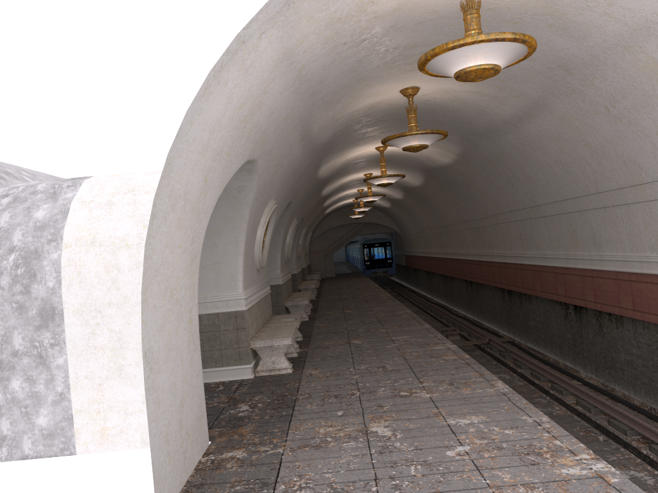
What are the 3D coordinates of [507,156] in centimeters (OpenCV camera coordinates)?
(338, -171, 1081)

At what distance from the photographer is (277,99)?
18.9ft

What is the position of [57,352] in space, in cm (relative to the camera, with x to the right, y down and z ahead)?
(-258, 101, 543)

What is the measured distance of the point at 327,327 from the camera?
1265 centimetres

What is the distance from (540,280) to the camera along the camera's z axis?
11.9m

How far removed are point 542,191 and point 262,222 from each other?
17.3 ft

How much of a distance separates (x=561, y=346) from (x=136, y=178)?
29.3 ft

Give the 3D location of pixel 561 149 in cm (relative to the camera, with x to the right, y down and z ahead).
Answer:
(360, -150, 882)

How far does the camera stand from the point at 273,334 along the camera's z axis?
8.75 m

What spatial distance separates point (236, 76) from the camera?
169 inches

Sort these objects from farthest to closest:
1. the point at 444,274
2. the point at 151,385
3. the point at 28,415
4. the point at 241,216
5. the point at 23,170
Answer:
the point at 444,274, the point at 23,170, the point at 241,216, the point at 28,415, the point at 151,385

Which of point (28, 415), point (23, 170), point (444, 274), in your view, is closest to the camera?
point (28, 415)

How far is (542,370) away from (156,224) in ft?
28.5

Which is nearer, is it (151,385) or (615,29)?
(151,385)

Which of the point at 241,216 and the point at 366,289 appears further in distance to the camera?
the point at 366,289

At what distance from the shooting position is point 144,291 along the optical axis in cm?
384

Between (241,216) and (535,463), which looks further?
(241,216)

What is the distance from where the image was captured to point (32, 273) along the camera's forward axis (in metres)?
5.47

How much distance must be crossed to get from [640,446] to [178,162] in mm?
6384

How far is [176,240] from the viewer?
451 cm

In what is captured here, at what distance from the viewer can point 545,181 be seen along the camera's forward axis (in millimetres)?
10180

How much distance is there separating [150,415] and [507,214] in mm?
10852

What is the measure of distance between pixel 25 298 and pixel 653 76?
6.65 meters
